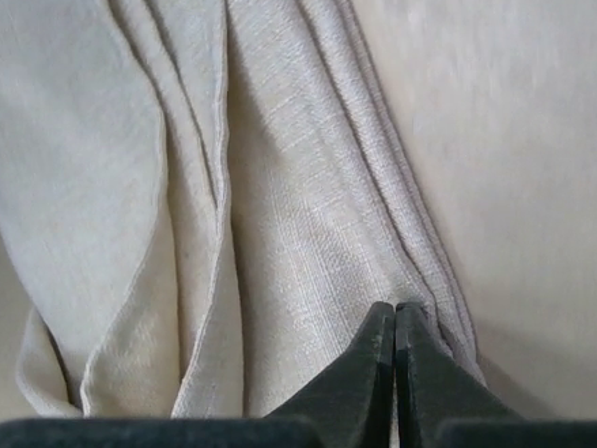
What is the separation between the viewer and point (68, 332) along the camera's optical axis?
0.220 m

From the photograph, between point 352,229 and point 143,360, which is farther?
point 143,360

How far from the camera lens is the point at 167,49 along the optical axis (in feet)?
0.610

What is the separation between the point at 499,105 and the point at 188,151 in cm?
9.4

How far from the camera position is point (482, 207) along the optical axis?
0.137m

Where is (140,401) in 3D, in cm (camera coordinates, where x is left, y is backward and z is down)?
(4.9, -19.6, 5.6)

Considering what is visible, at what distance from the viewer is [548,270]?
0.129 m

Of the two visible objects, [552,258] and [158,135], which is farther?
[158,135]

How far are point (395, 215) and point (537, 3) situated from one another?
0.059m

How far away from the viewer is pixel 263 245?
0.569 feet

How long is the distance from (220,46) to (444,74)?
0.064m

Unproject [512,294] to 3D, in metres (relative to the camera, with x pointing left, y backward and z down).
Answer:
(-0.051, -0.135, 0.017)

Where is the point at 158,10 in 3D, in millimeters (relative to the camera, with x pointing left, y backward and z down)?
(40, -186, -63)

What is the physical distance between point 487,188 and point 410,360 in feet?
0.180

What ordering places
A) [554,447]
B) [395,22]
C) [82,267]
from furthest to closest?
[82,267] > [395,22] > [554,447]

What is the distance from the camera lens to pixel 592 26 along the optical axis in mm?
119

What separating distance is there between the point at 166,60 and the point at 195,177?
3.5 cm

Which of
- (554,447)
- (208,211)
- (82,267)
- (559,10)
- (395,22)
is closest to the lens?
(554,447)

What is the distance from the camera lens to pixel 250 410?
0.609 ft

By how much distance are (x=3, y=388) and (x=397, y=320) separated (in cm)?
20.9

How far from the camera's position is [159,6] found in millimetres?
186

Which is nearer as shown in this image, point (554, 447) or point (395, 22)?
point (554, 447)

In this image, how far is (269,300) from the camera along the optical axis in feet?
0.570
